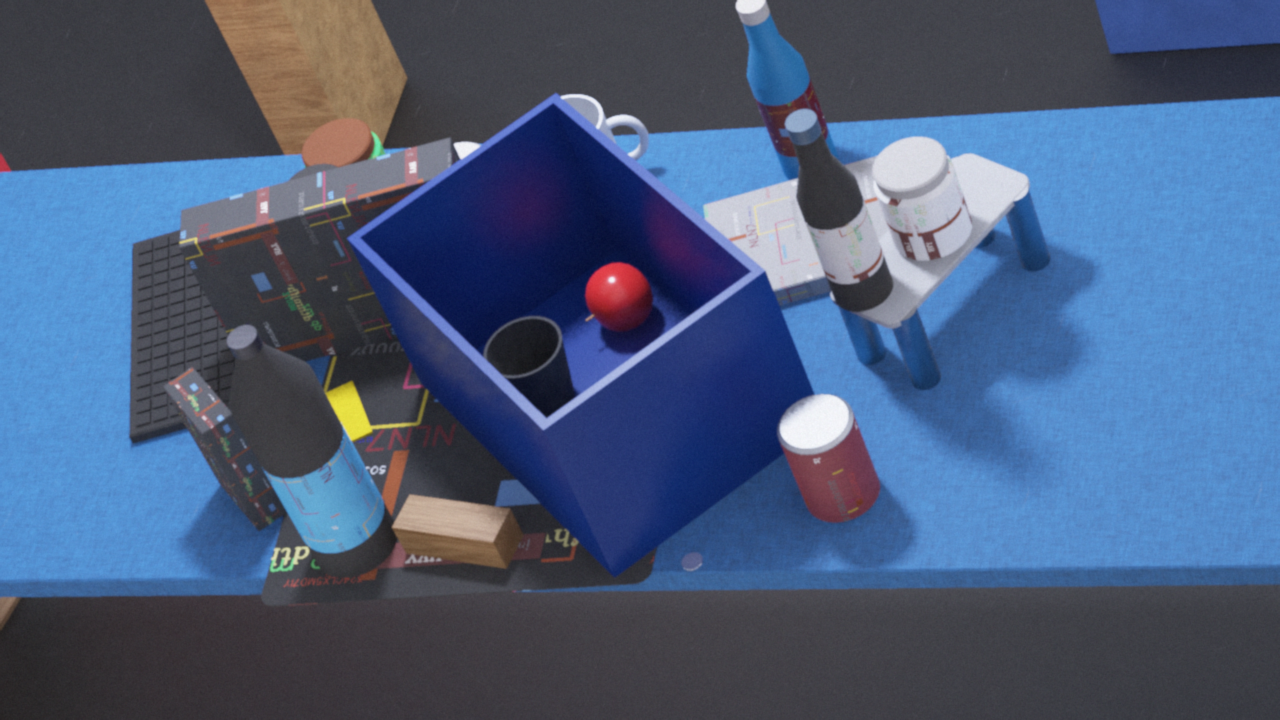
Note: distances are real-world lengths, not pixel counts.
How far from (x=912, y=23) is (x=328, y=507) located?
1.750m

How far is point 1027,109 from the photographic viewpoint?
4855 millimetres

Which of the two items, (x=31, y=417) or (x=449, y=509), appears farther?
(x=31, y=417)

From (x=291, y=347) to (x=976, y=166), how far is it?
2.488 feet

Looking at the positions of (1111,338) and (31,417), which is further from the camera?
(31,417)

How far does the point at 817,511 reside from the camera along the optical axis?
136.70 inches

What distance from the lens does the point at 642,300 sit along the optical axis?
3.695 m

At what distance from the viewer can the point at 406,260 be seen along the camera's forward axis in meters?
3.670

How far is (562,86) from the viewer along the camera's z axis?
16.971 ft

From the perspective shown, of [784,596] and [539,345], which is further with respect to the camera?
[784,596]

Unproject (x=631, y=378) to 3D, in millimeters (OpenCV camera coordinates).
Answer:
(-8, 17, 3392)

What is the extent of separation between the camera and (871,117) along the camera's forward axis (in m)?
4.936

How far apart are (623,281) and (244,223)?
0.392m

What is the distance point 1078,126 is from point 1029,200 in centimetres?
21.1

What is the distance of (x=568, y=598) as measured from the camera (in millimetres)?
4511

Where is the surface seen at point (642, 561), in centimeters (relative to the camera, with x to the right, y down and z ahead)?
(0.2, 19.4, 351.8)

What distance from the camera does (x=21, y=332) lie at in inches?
158.50
